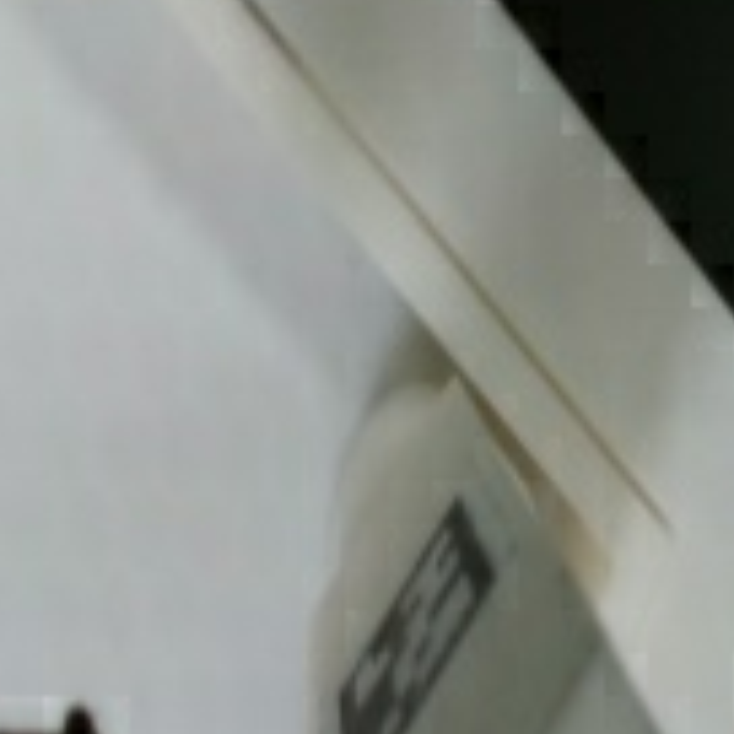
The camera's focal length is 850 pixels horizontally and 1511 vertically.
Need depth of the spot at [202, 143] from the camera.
5.8 inches

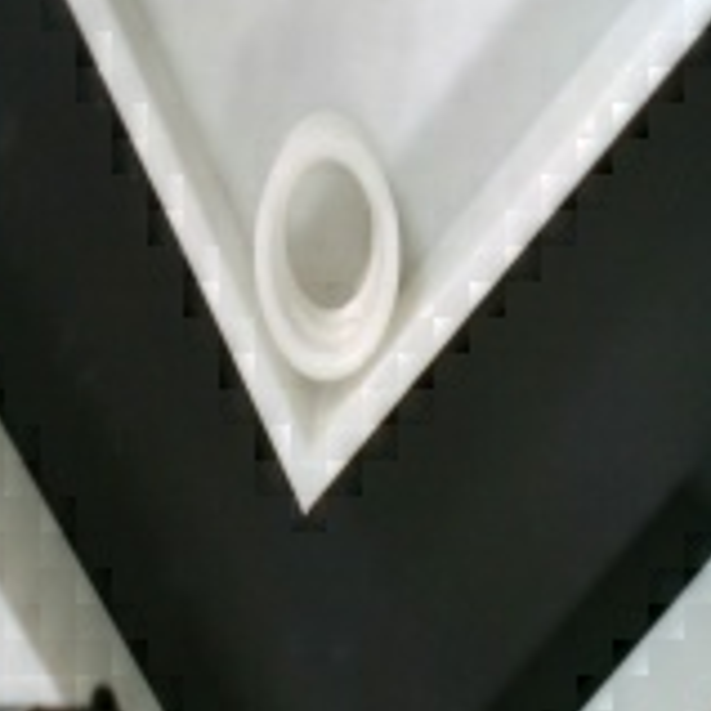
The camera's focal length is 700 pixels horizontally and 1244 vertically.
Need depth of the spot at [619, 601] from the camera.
7.9 inches

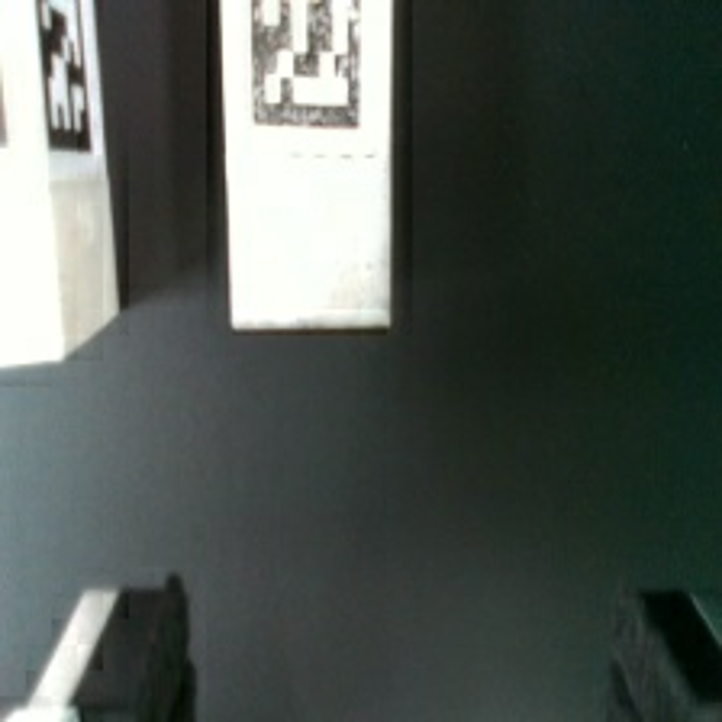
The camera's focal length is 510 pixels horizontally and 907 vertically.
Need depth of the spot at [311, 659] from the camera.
5.5 inches

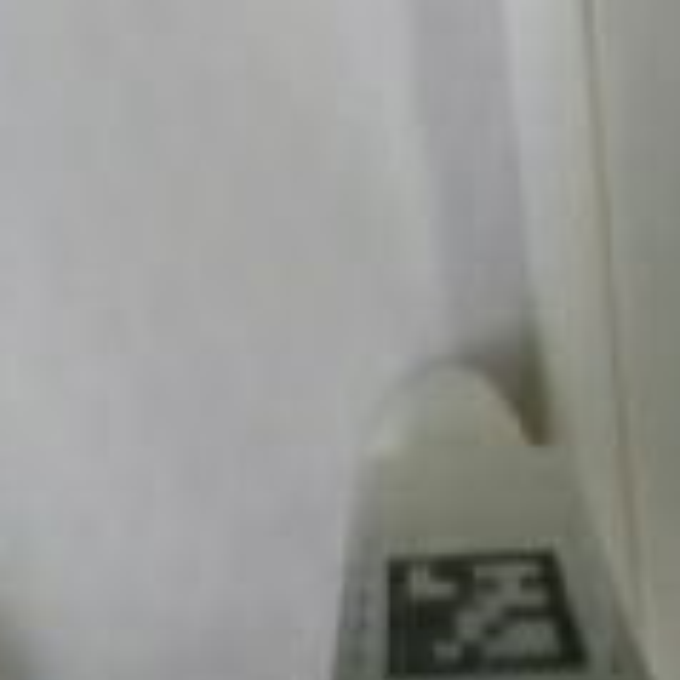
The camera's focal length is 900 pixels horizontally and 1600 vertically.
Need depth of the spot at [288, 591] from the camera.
6.3 inches

